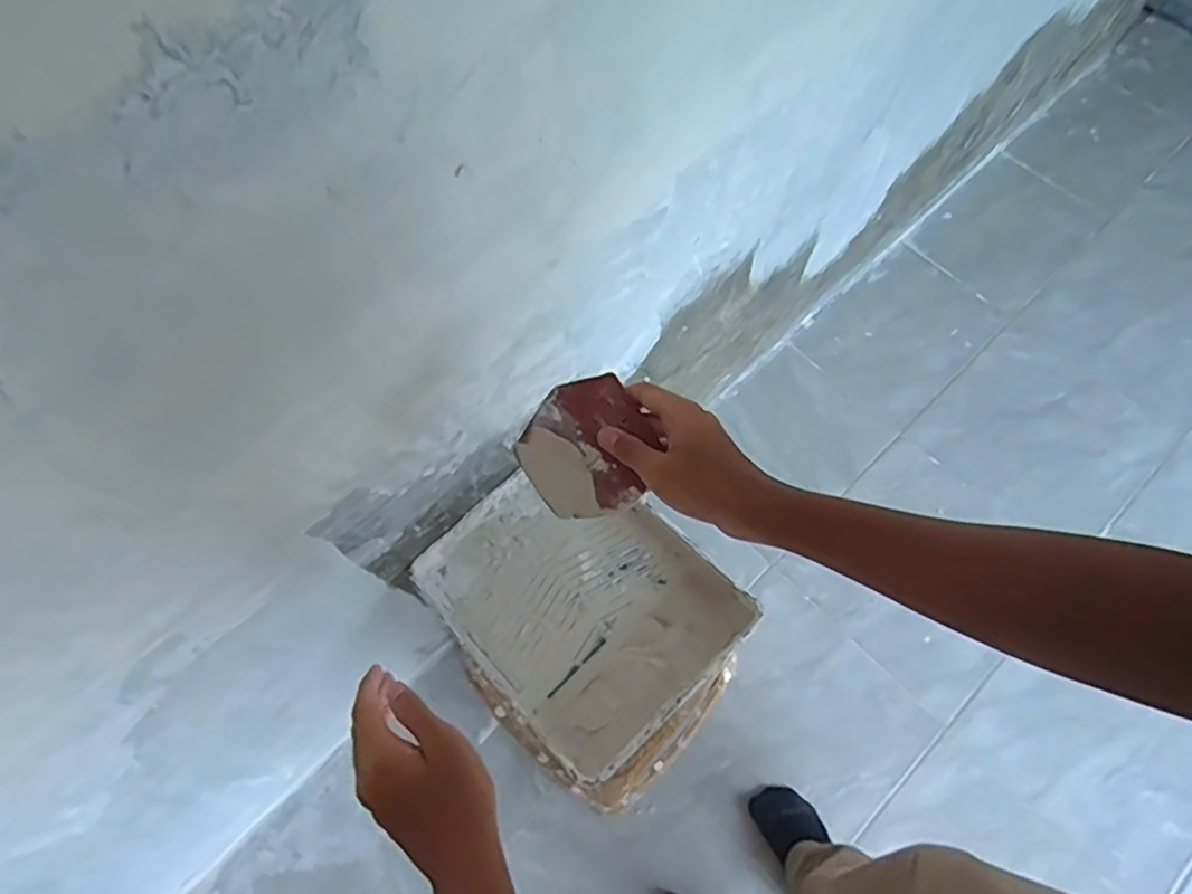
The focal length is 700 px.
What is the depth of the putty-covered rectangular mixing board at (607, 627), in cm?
86.1
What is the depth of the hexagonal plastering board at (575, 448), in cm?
51.0
